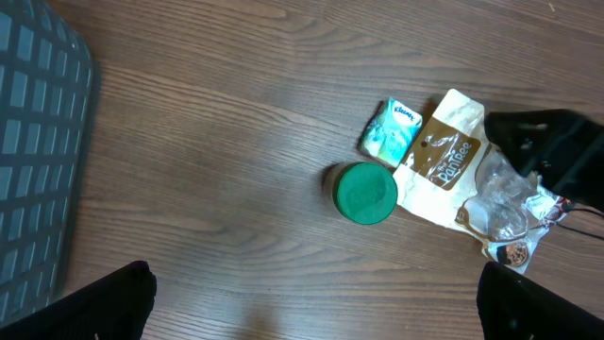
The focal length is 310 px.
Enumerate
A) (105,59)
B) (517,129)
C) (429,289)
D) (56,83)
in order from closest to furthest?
1. (56,83)
2. (517,129)
3. (105,59)
4. (429,289)

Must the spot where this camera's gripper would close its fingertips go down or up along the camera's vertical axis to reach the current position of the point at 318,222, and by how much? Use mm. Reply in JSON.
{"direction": "down", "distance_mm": 33}

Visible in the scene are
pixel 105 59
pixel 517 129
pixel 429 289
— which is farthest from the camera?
pixel 429 289

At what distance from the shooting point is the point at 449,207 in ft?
1.269

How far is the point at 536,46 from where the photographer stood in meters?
0.422

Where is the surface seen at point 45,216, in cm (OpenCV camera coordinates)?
(-24.6, 4.4, 29.0)

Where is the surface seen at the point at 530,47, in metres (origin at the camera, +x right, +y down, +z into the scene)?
(0.317, -0.171, 0.421)

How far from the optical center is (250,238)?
388 millimetres

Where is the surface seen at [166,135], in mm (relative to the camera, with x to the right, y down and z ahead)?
(-167, -43, 375)

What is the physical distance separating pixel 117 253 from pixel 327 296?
10.53 inches

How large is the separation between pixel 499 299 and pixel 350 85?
0.354m

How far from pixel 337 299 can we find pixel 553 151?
28.9cm

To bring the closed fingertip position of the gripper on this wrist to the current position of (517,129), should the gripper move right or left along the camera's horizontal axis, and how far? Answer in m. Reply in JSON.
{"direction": "right", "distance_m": 0.209}

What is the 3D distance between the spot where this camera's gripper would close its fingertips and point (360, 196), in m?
0.228

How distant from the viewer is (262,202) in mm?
389

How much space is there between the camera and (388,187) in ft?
1.044

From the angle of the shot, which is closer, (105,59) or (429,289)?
(105,59)

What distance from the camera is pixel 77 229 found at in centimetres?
36.7

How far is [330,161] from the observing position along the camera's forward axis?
0.396 metres

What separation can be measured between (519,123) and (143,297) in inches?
13.36

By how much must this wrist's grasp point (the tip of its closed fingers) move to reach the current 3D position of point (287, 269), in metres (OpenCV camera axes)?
(-0.019, 0.093, 0.299)

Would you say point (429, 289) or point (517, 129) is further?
point (429, 289)

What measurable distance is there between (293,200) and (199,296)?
168 mm

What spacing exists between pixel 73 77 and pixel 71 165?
92 mm

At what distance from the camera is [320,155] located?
395 mm

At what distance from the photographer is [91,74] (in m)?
0.328
